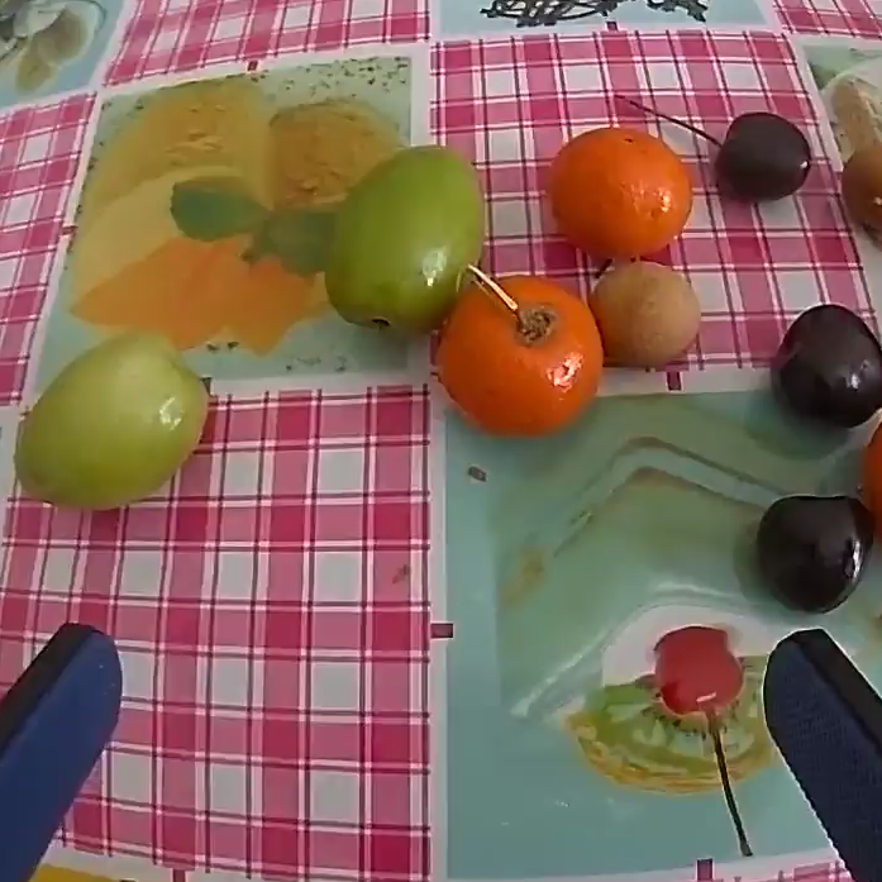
Q1. Could a parallel gripper set to 0.064 meters close around the green mango-like fruit @ (411, 222)? Write 1 for yes and 0 for no.
A1. 1

